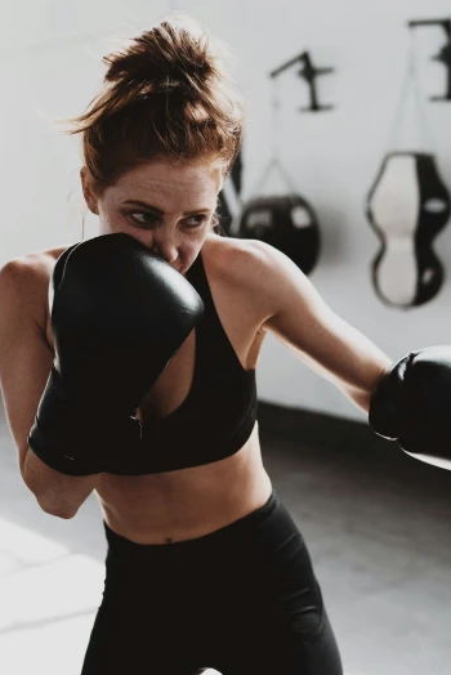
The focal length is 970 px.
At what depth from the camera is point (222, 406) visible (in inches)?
45.0

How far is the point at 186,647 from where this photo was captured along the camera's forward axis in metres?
1.14

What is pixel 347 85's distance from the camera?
428cm

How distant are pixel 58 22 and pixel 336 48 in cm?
227

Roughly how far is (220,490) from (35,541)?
220cm

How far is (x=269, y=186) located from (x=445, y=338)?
1211 millimetres

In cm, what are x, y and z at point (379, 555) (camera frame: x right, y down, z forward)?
(49, 69, 309)

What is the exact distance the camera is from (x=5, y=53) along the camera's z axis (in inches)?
249

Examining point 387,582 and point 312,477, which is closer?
point 387,582

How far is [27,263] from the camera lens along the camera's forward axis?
3.80ft

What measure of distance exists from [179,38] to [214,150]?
141 mm

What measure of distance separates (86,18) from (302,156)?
1.91 metres

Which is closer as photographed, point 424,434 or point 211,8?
point 424,434

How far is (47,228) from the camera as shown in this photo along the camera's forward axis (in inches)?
241

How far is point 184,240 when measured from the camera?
1.06m

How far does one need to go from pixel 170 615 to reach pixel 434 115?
3.20m

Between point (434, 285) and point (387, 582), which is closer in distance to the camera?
point (387, 582)

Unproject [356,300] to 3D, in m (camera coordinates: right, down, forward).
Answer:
(0.59, -0.17, 4.37)

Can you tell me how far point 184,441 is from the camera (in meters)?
1.13

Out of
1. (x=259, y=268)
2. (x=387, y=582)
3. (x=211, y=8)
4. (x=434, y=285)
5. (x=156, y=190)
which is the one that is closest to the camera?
(x=156, y=190)

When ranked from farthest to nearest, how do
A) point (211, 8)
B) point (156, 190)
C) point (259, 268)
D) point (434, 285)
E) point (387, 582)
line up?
point (211, 8) → point (434, 285) → point (387, 582) → point (259, 268) → point (156, 190)

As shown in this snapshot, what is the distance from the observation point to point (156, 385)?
1161 millimetres

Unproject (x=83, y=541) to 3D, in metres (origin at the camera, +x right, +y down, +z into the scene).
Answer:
(-0.47, 0.68, 3.23)
